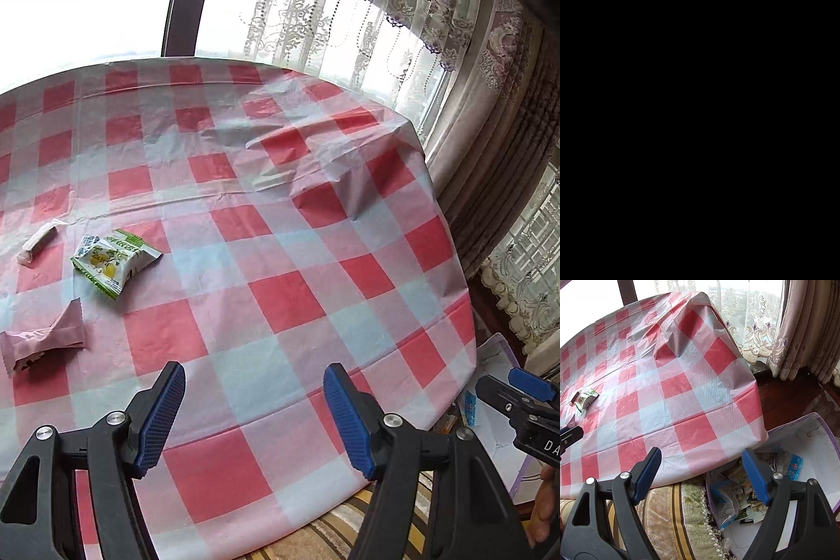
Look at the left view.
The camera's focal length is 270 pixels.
### Please identify which of the red-and-white checked plastic cloth seen at (258, 240) and the point at (362, 385) is nearest the camera. Reply in plain English.
Depth-wise, of the red-and-white checked plastic cloth seen at (258, 240) and the point at (362, 385), the nearer is the point at (362, 385).

### Please identify which of the point at (389, 198) and the table seen at (300, 267) is nearest the camera. Reply in plain English.
Depth-wise, of the point at (389, 198) and the table seen at (300, 267), the nearer is the table seen at (300, 267).

### Please identify which of the point at (454, 251) and the point at (293, 464) is nearest the camera. Reply in plain English.
Depth-wise, of the point at (454, 251) and the point at (293, 464), the nearer is the point at (293, 464).

### Please identify which of the point at (47, 321) and the point at (380, 195) is nearest the camera. Reply in plain English.
Depth-wise, of the point at (47, 321) and the point at (380, 195), the nearer is the point at (47, 321).

### Any idea how far the red-and-white checked plastic cloth seen at (258, 240) is from the table seen at (300, 267)? Reply in plain English.
Going straight from the red-and-white checked plastic cloth seen at (258, 240) to the table seen at (300, 267) covers 54 mm.

### Please tell me the depth of the point at (331, 474) as seen from the camera. Reply in plain English.
As far as I can tell, the point at (331, 474) is 150 mm from the camera.

### Distance from the point at (454, 251) to the point at (362, 385)? Reply in plain English.
The straight-line distance between the point at (362, 385) and the point at (454, 251) is 230 mm.

